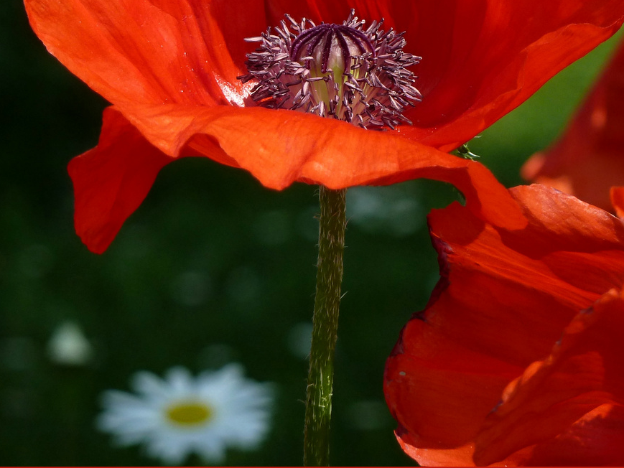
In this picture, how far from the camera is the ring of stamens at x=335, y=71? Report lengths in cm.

roughly 37.8 cm

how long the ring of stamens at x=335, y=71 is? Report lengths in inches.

roughly 1.5 in

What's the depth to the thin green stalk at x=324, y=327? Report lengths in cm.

roughly 32.3 cm

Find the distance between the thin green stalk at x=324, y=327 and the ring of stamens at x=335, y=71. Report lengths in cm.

roughly 7.2 cm

